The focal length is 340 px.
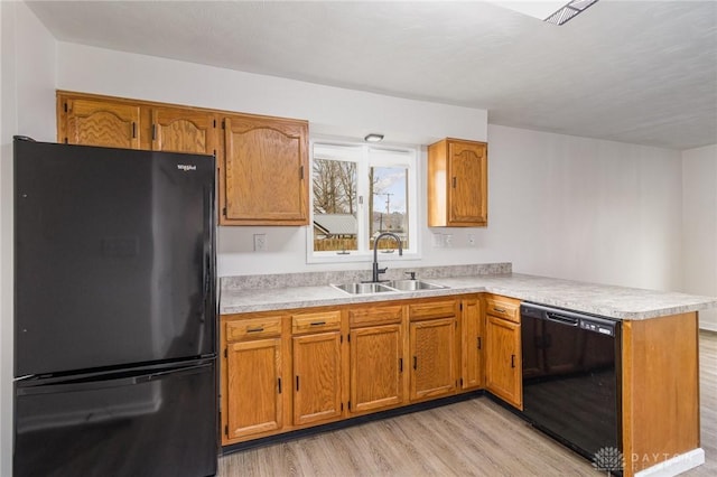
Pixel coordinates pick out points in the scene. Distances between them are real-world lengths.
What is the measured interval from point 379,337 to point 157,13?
7.48ft

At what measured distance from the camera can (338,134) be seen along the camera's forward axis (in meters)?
2.93

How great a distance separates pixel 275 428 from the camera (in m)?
2.11

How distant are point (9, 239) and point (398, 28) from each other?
218 cm

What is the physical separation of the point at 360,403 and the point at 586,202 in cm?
359

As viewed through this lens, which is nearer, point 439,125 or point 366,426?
point 366,426

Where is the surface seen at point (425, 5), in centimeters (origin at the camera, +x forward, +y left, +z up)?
(169, -33, 115)

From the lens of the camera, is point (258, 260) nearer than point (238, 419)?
No

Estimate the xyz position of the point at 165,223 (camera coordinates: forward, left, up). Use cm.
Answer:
(165, 93, 7)

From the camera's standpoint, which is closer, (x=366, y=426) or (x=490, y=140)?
(x=366, y=426)

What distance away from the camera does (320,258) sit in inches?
114

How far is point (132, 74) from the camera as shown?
7.07 feet

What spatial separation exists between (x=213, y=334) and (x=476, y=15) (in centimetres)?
213

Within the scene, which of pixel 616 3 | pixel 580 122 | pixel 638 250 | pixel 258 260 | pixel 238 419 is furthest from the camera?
pixel 638 250

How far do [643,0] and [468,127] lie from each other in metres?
1.51

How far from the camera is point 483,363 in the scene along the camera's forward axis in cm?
273

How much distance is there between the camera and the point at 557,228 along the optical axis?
154 inches

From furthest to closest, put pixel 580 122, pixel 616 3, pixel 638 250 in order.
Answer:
pixel 638 250
pixel 580 122
pixel 616 3

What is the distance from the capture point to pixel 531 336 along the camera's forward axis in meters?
2.27

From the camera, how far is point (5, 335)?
5.04 feet

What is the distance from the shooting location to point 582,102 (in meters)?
2.98

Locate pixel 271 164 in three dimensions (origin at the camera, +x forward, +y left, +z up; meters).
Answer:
(2.38, 0.61, 0.52)

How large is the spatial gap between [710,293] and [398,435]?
16.3 feet
